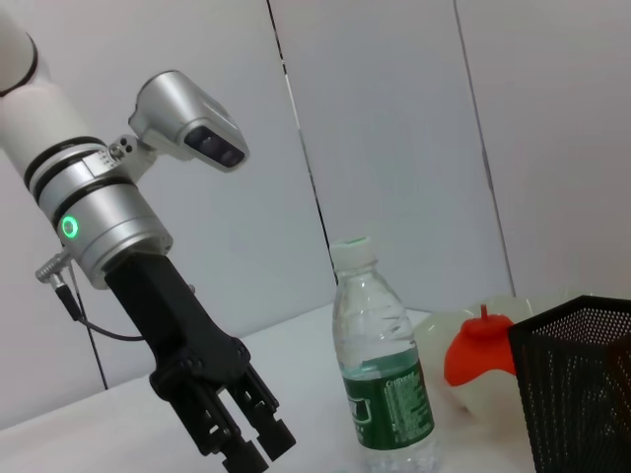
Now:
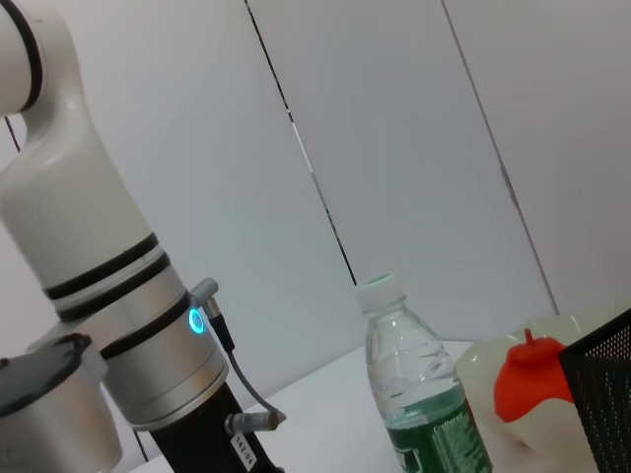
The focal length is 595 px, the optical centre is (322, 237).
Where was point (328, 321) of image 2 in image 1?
[297, 277]
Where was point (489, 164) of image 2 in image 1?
[472, 145]
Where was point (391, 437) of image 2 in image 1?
[347, 386]
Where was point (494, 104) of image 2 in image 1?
[485, 89]
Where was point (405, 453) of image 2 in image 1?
[357, 402]
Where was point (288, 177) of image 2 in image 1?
[275, 132]
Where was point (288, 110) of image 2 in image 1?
[283, 65]
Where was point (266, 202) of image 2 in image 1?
[251, 154]
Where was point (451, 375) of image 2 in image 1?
[408, 338]
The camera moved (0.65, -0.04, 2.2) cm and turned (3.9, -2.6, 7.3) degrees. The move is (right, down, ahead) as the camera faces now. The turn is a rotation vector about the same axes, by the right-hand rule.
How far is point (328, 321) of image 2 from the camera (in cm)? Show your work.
In image 1: (297, 277)
Lens distortion: small
Without the rotation = (297, 277) rotated by (-3.9, 2.6, -7.3) degrees = (332, 319)
Disparity in x = 332 - 328 = 4 px, too small to triangulate
Depth by eye ≈ 97.7 cm
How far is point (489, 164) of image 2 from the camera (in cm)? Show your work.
In image 1: (472, 145)
Lens distortion: small
Without the rotation = (472, 145) rotated by (-3.9, 2.6, -7.3) degrees = (489, 165)
Disparity in y = 165 - 164 = 1 px, too small to triangulate
Depth by eye ≈ 65.9 cm
